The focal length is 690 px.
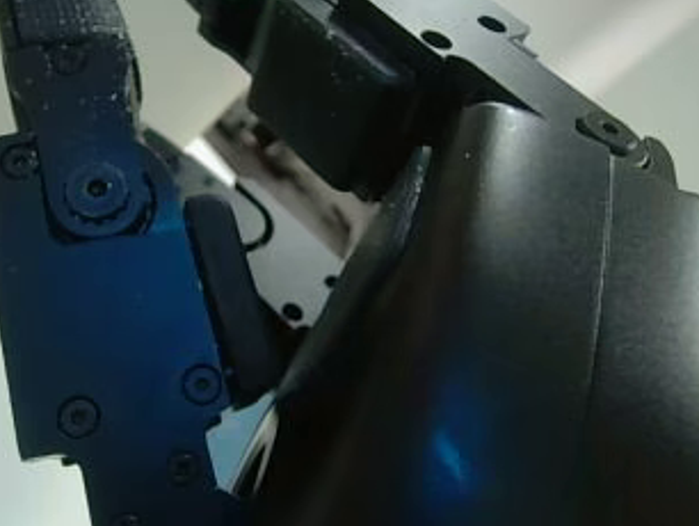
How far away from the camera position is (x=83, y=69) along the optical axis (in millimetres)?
78

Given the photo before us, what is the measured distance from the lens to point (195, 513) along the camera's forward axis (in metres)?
0.07

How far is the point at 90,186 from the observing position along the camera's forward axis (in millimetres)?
74

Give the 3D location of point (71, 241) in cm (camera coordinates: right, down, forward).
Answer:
(-3.1, -0.2, 7.4)

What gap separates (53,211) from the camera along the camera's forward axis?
7.3cm

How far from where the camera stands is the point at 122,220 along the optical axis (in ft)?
0.24

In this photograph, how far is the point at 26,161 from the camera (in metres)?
0.07

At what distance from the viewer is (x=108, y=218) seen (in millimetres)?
74

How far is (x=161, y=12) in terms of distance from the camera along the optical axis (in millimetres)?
221

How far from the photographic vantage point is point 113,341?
0.07m

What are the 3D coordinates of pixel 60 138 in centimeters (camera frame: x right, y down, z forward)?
(-3.3, -1.4, 7.5)
